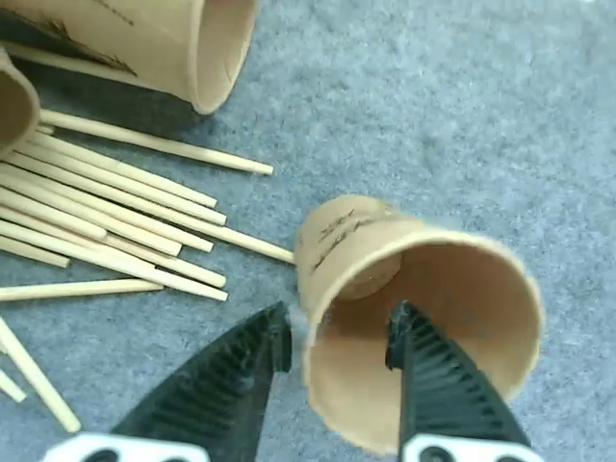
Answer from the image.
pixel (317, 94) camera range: 21.0 cm
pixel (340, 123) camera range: 21.2 cm
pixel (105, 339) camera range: 19.4 cm
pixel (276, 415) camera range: 20.9 cm
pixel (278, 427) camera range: 21.0 cm
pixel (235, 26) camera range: 19.3 cm
